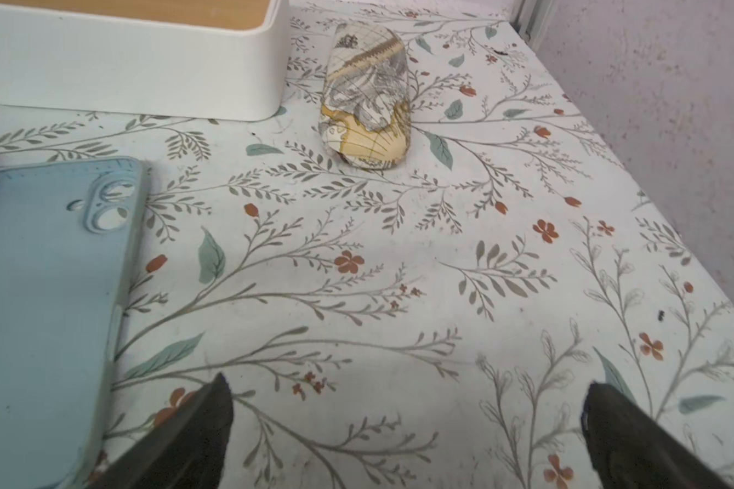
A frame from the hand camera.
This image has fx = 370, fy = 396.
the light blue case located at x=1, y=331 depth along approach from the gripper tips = 4.7 cm
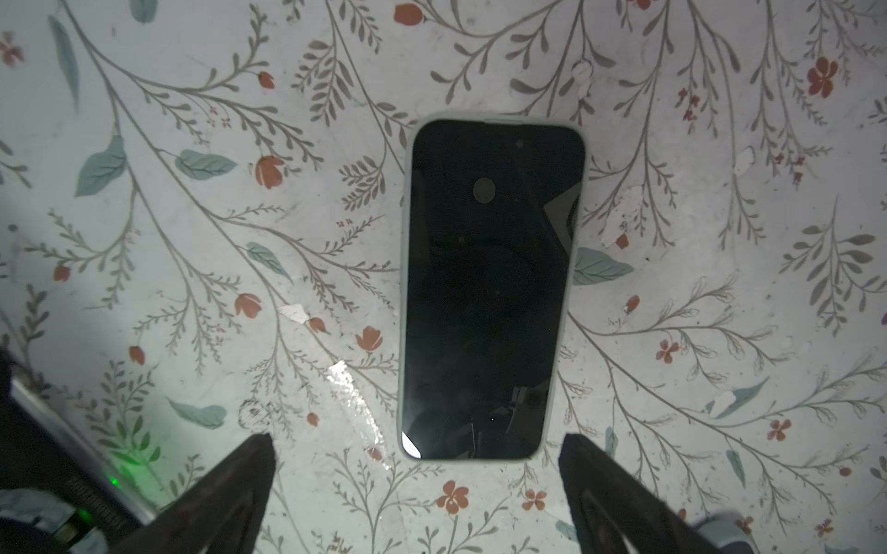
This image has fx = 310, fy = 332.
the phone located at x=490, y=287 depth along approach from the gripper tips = 6.3 cm
